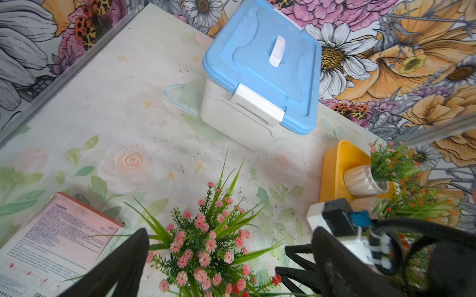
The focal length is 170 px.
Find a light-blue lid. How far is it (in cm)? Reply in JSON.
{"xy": [260, 74], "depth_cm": 31.4}
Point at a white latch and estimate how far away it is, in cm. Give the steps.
Location: (257, 103)
Edges: (235, 91), (281, 121)
Size in the image = sqrt((281 - 235)^2 + (121 - 91)^2) = 55 px
True size ≈ 9.3 cm
Depth = focal length * true size / size in the image = 170 * 9.3 / 55 = 28.7 cm
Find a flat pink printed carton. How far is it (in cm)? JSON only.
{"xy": [56, 239], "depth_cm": 22.5}
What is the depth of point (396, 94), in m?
0.624
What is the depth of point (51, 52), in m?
0.341
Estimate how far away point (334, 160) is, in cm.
49.7
